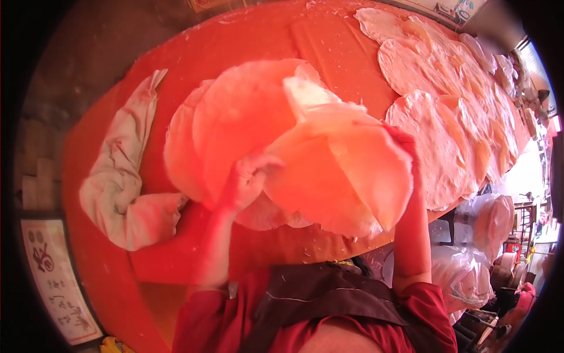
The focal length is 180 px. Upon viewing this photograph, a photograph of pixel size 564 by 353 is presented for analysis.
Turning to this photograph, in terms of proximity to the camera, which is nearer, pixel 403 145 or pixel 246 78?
pixel 403 145

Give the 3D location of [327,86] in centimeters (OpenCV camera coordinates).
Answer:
(10.5, -24.8, 44.2)

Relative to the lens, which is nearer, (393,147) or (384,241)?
(393,147)

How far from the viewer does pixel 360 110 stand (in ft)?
0.872

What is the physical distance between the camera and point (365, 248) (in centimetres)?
38.8

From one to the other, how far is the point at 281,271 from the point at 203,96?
1.575 feet

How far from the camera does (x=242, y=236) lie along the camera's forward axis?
1.300 feet

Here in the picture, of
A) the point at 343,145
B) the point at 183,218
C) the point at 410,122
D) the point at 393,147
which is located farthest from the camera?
the point at 410,122

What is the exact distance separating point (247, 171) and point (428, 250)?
341 millimetres

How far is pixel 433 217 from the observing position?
389 millimetres

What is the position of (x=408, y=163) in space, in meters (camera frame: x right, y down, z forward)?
(0.174, -0.020, 0.223)

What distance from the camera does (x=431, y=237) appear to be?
105.7cm

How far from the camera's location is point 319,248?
0.390 meters

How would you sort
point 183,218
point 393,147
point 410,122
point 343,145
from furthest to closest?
point 410,122 → point 183,218 → point 343,145 → point 393,147

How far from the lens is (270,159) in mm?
265

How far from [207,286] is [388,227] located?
1.025 ft

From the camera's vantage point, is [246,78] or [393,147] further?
[246,78]

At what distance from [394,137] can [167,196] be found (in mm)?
471

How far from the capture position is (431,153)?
403mm

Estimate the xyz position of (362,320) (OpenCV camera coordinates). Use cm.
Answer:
(8.6, 16.9, 14.9)

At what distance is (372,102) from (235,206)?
0.437m

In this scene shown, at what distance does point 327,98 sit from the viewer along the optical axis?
400mm

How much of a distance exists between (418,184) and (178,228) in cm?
51.4
